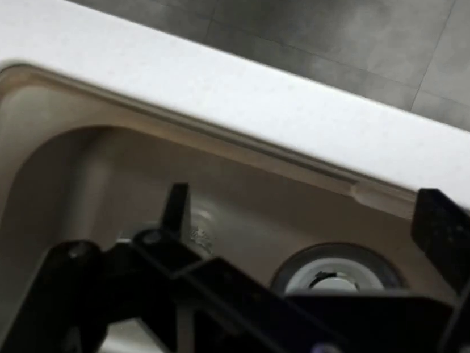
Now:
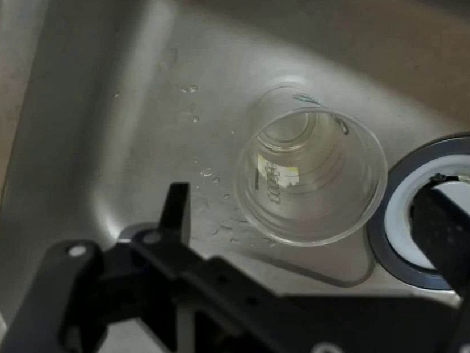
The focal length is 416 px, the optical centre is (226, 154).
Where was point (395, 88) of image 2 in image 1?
[267, 214]
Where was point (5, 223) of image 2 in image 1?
out of view
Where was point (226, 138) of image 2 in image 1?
hidden
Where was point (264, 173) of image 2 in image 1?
hidden
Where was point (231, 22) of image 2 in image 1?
[147, 177]
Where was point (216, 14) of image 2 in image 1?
[137, 173]
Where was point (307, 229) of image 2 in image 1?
hidden
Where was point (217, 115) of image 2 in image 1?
hidden
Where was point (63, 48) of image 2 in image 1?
[22, 218]
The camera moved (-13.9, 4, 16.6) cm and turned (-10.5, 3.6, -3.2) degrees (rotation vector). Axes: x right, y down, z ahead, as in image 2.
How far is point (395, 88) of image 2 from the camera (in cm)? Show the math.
In image 1: (267, 214)
Lens distortion: small
Corrected for the turn = (267, 214) rotated by (10.5, -3.6, 3.2) degrees = (239, 139)
Parallax in x = 239 - 395 = -156 px
Pixels from centre = 239 - 226 = 13 px
Depth = (focal length * move right - pixels from centre * move ahead) / parallax = (416 * (-13.9) - 13 * 16.6) / (-156) = (-5782.4 - 215.8) / (-156) = -5998.2 / (-156) = 38.4 cm
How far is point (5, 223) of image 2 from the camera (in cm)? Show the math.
In image 1: out of view, so can't triangulate
Estimated depth: about 27.4 cm
